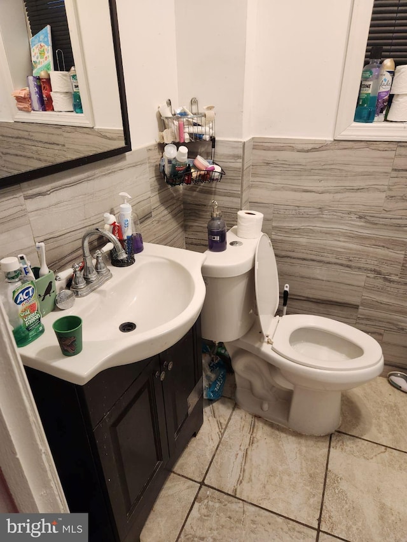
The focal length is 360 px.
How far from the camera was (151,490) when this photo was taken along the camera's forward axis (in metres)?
1.27

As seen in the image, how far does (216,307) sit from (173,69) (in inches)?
41.7

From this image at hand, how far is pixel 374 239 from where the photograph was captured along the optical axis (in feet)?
5.60

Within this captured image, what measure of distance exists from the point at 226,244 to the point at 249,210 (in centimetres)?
43

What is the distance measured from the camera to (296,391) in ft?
5.30

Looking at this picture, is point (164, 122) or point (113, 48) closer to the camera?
point (113, 48)

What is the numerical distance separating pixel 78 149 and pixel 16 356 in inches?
31.1

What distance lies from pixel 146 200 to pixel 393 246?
3.86ft

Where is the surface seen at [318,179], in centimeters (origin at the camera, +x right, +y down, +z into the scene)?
(54, -43, 168)

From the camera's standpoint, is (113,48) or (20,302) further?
(113,48)

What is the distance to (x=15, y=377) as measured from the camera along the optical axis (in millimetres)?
540

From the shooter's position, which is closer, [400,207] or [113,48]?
[113,48]

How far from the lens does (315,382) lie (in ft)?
4.84

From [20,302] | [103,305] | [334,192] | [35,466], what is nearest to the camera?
[35,466]

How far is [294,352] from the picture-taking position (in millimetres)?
1531

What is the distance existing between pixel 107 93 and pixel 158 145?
36 cm

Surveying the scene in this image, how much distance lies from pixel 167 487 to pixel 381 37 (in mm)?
2055

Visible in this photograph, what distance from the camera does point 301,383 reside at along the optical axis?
1524mm

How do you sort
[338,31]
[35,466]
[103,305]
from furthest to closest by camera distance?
[338,31]
[103,305]
[35,466]

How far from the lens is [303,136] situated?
162 cm

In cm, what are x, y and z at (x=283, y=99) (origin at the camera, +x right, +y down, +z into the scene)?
(36, -77, 159)

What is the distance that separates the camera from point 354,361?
1471 mm

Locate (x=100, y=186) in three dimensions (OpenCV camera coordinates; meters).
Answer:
(-0.36, -0.30, 1.25)
